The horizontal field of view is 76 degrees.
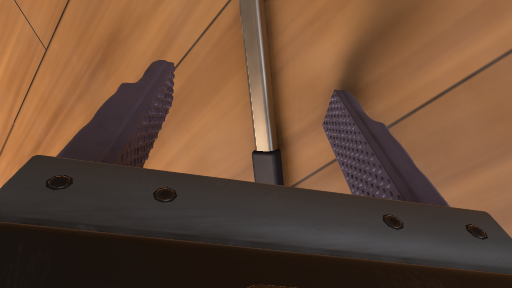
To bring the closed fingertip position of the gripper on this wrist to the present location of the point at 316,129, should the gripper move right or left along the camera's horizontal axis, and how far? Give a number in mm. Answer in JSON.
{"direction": "right", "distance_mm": 39}

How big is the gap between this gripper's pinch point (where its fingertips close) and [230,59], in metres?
0.051

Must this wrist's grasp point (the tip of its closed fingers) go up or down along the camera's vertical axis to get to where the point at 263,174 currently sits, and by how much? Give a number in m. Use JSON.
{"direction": "down", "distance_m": 0.047}

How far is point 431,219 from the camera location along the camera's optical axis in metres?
0.078

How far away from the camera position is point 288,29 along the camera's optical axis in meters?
0.196

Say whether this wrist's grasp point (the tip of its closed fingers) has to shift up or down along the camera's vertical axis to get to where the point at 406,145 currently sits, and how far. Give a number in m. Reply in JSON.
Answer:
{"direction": "down", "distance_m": 0.027}

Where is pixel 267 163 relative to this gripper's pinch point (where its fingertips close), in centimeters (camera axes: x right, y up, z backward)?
(0.9, -3.9, -3.0)

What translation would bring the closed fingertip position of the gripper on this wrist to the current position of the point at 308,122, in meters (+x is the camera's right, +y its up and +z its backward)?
(0.034, -0.013, -0.021)

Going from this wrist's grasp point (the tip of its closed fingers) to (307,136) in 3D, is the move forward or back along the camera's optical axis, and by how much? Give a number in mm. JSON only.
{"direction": "forward", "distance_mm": 24}

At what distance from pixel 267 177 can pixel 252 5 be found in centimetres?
10.6

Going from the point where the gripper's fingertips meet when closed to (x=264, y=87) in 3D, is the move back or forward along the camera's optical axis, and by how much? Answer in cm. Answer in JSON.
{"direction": "forward", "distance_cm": 2.0}

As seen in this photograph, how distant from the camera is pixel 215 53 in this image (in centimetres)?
22.7

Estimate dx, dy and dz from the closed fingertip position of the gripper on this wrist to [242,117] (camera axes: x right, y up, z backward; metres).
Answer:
(-0.008, -0.008, -0.045)

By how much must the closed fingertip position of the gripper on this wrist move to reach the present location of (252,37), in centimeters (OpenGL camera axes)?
(0.0, 3.7, -1.5)

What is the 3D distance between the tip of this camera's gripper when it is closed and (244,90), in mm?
40

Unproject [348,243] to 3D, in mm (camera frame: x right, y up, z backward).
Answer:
(18, -20, -66)

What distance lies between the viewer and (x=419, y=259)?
66 mm

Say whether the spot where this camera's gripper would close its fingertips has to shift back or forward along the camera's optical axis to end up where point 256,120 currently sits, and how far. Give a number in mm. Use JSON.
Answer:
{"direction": "forward", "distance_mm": 28}
